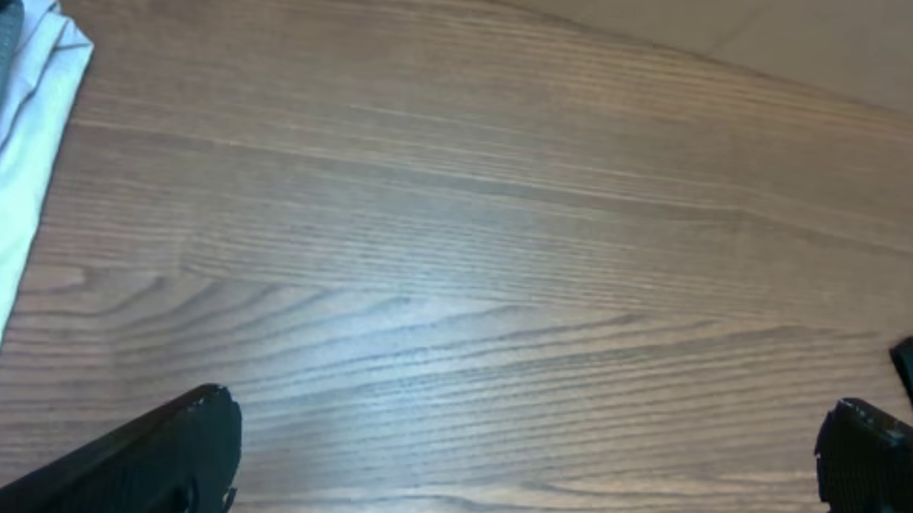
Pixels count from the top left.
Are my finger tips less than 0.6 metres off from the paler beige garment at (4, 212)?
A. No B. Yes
B

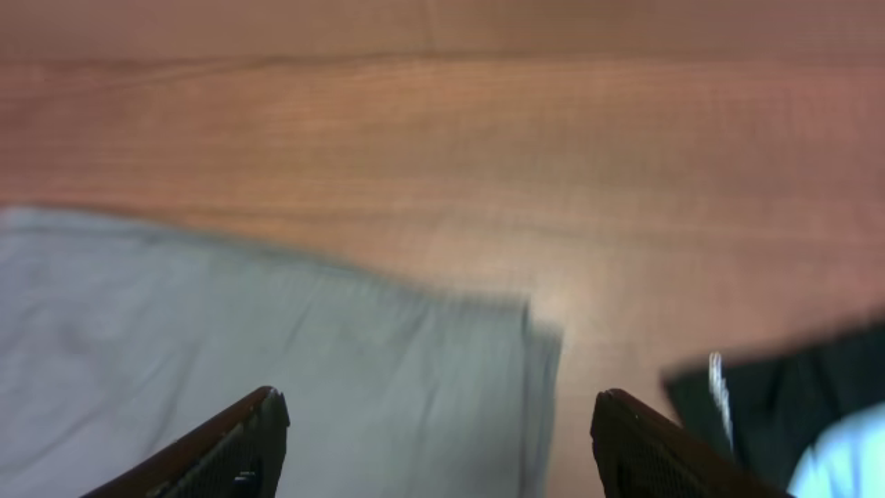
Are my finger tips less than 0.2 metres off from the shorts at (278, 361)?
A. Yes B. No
B

